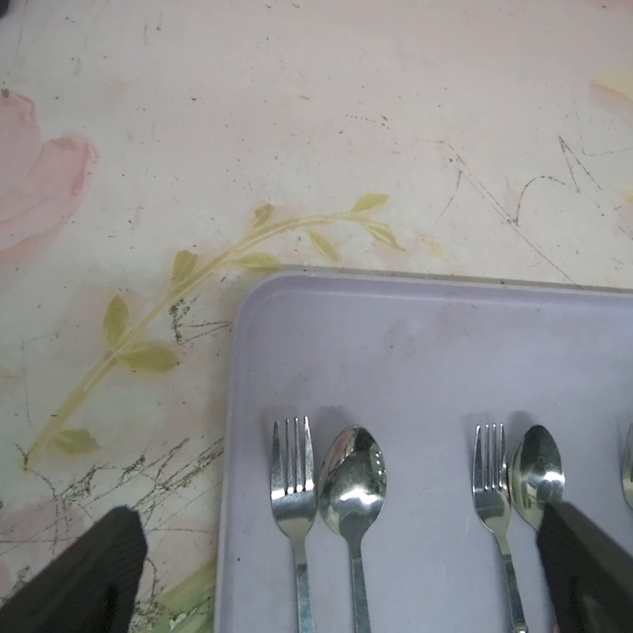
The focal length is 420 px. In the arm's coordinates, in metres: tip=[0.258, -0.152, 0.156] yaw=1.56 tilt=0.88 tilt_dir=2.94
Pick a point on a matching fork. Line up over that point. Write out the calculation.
Matching fork: pixel (293, 465)
Where the gripper would land: (282, 500)
Gap right in the picture ≈ 0.004 m
Gap up in the picture ≈ 0.016 m
Picture right, in the arm's axes = (cos(yaw), sin(yaw)) = (cos(1.56), sin(1.56)) = (0.011, 1.000)
Picture up, in the arm's axes = (-sin(yaw), cos(yaw)) = (-1.000, 0.011)
Move = gap right × picture right + gap up × picture up = 0.004 × (0.011, 1.000) + 0.016 × (-1.000, 0.011) = (-0.016, 0.004) m
Goal = tip + move = (0.258, -0.152) + (-0.016, 0.004) = (0.242, -0.148) m
Distance to move = √((-0.016)² + 0.004²) = 0.016 m
Already lined up (within 0.02 m)? 0.016 < 0.02, so yes
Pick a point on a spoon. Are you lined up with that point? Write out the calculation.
Spoon: pixel (355, 468)
Where the gripper would land: (282, 500)
Gap right in the picture ≈ 0.034 m
Gap up in the picture ≈ 0.014 m
Picture right, in the arm's axes = (cos(yaw), sin(yaw)) = (cos(1.56), sin(1.56)) = (0.011, 1.000)
Picture up, in the arm's axes = (-sin(yaw), cos(yaw)) = (-1.000, 0.011)
Move = gap right × picture right + gap up × picture up = 0.034 × (0.011, 1.000) + 0.014 × (-1.000, 0.011) = (-0.014, 0.034) m
Goal = tip + move = (0.258, -0.152) + (-0.014, 0.034) = (0.244, -0.118) m
Distance to move = √((-0.014)² + 0.034²) = 0.037 m
Lined up (within 0.02 m)? 0.037 ≥ 0.02, so no
